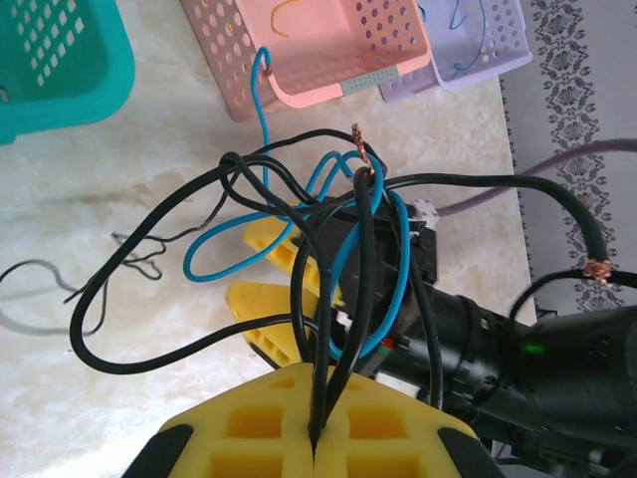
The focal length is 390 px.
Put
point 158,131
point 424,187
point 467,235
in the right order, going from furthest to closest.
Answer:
point 467,235 > point 424,187 > point 158,131

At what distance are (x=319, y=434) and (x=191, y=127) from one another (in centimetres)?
30.7

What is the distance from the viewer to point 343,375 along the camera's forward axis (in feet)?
0.251

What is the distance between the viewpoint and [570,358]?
159 mm

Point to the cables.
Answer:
(366, 239)

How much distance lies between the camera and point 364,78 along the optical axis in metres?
0.333

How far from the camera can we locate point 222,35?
0.978ft

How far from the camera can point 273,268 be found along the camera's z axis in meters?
0.363

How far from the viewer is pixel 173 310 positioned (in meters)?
0.304

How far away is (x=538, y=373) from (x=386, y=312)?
0.238ft

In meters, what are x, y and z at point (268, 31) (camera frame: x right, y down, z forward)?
(-0.042, -0.202, 0.373)

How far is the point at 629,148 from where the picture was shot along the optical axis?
59.5 cm

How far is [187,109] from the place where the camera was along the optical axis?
323mm

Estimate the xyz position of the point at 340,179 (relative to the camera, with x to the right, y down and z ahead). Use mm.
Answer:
(31, -67, 418)

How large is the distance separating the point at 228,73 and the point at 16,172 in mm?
168

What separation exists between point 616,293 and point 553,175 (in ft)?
0.722

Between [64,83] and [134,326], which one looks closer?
[64,83]

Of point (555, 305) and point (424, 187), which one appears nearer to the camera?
point (424, 187)
